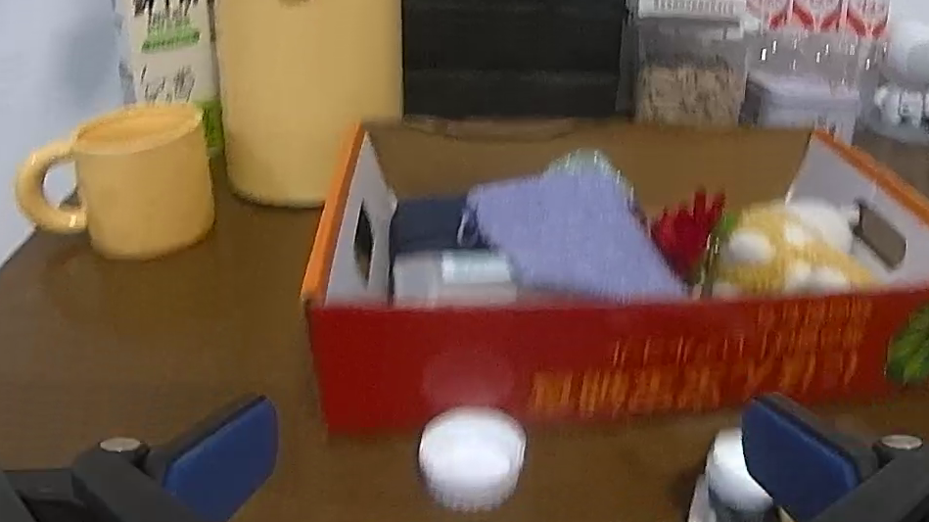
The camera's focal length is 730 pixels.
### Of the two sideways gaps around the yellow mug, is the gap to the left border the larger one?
no

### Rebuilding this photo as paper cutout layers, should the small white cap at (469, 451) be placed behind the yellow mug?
no

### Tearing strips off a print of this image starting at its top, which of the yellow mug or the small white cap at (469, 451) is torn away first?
the yellow mug

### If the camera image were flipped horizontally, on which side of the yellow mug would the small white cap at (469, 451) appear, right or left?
left

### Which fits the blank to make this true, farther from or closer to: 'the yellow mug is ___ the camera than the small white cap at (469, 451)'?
farther from

